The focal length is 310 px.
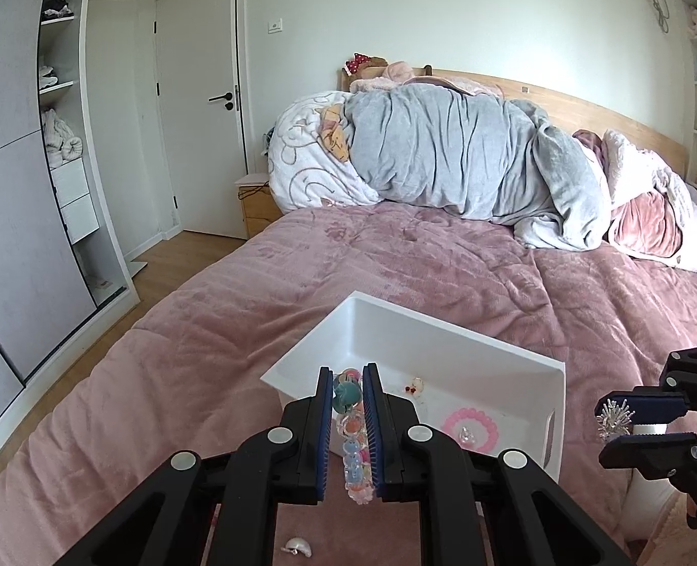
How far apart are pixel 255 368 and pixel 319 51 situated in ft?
5.254

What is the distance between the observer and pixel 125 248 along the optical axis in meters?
1.879

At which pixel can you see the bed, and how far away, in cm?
(390, 272), 63.6 cm

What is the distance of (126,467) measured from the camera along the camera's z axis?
0.804ft

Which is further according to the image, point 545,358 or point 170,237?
point 170,237

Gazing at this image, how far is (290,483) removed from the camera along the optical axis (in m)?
0.064

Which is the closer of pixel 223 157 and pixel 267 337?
pixel 267 337

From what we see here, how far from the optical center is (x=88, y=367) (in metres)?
1.065

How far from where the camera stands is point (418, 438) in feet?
0.246

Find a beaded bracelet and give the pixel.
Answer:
[353, 434]

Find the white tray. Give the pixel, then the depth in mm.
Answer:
(560, 404), 254 mm

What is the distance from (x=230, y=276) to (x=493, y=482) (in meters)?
0.555

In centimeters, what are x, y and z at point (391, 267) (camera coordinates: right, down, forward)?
(9.2, -3.4, 65.7)

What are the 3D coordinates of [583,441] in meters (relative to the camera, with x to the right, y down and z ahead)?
(0.305, 0.199, 0.277)

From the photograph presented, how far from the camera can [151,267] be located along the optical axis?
1.837m

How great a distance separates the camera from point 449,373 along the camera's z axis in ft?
1.219

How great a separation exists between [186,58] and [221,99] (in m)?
0.482

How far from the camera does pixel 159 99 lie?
1705mm

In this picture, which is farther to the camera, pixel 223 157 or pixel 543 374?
pixel 223 157

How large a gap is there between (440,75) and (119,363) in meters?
1.520
